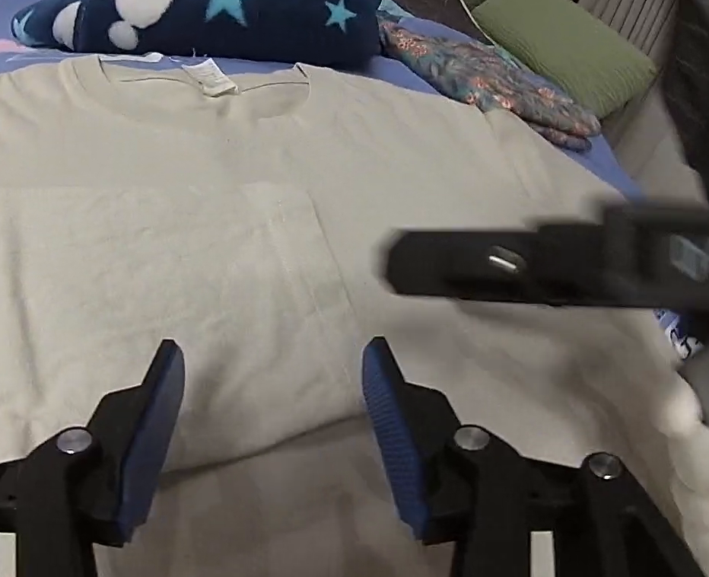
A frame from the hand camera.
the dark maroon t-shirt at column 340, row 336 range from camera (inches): Not found.
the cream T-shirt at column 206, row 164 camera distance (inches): 8.5
